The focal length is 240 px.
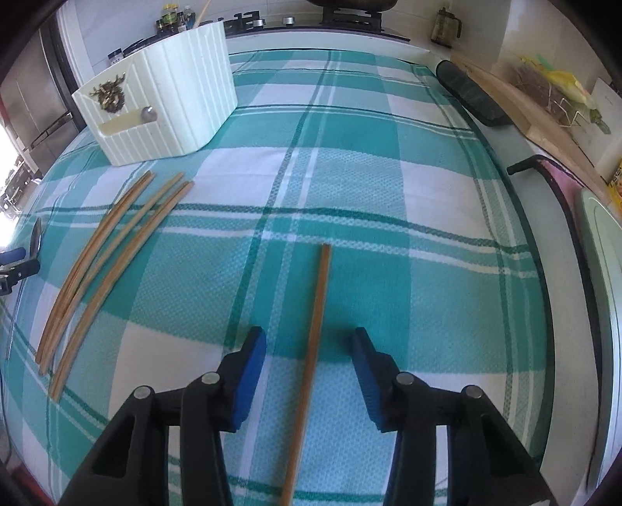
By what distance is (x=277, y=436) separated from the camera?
0.325 feet

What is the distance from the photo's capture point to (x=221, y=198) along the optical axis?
167 mm

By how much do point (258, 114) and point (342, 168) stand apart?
0.134 meters

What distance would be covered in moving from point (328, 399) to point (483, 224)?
17.0cm

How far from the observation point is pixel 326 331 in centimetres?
12.3

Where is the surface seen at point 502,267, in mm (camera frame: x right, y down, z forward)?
(145, -1, 133)

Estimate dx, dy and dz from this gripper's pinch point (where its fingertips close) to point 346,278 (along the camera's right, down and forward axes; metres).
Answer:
(0.021, -0.031, 0.007)

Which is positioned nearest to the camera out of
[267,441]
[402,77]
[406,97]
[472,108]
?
[267,441]

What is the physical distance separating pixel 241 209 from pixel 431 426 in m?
0.163

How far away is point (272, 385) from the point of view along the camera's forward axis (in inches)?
4.39

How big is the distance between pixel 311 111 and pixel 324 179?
0.119 m

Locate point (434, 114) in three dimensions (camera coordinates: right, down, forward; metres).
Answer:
(0.166, -0.202, 0.230)

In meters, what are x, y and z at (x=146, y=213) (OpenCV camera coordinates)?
(-0.136, -0.047, 0.165)

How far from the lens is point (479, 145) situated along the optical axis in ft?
0.626

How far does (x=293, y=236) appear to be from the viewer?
0.150 m

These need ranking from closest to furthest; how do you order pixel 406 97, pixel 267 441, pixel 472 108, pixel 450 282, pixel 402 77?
1. pixel 267 441
2. pixel 450 282
3. pixel 472 108
4. pixel 406 97
5. pixel 402 77

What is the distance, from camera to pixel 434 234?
14.9cm

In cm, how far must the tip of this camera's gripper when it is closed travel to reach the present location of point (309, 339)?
0.8

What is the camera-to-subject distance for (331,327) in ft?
0.408

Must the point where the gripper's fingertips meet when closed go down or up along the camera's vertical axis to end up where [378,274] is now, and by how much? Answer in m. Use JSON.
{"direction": "up", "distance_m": 0.033}

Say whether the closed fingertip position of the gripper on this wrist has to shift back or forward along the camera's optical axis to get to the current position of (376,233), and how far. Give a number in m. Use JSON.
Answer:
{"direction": "forward", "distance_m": 0.020}

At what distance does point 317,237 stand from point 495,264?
13.3 centimetres

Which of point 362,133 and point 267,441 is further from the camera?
point 362,133

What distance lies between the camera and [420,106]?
23.9 centimetres

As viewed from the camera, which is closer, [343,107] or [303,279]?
[303,279]

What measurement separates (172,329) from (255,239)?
77 mm
